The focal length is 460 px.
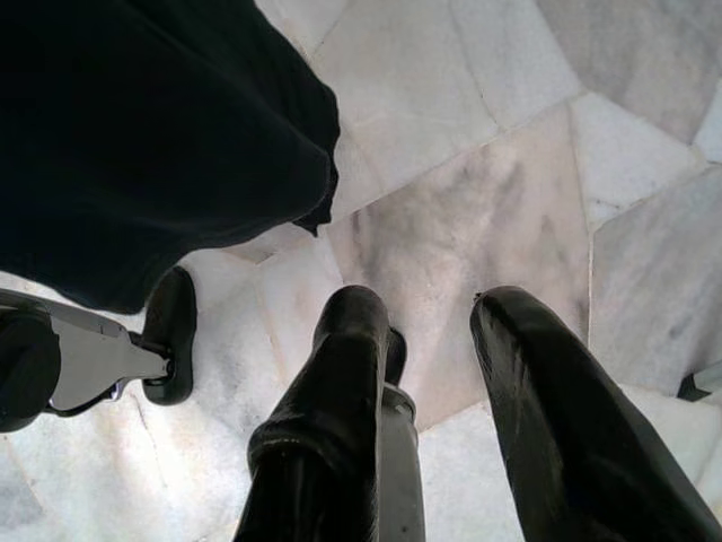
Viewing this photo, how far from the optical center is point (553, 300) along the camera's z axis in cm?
63.2

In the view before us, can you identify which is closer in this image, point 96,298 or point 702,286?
point 96,298

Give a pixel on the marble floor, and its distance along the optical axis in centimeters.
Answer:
[474, 216], 64.2 centimeters

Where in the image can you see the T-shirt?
(147, 136)

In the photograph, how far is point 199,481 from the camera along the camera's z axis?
0.650m

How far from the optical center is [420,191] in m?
0.648

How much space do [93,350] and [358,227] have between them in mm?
359

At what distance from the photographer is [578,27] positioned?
0.650m

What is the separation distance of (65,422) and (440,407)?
54.5cm

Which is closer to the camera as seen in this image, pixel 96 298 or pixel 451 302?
pixel 96 298

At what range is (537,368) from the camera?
68 millimetres

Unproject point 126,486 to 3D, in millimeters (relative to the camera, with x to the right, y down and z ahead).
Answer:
(-340, 318, 657)

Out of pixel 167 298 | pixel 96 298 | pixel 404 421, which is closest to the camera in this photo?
pixel 96 298

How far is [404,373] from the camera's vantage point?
0.638 metres

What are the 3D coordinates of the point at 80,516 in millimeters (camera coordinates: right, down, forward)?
(-410, 365, 662)

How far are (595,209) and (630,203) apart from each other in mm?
49

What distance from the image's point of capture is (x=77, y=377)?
0.400 meters

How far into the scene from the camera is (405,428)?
29.5 centimetres

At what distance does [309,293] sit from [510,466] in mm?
576
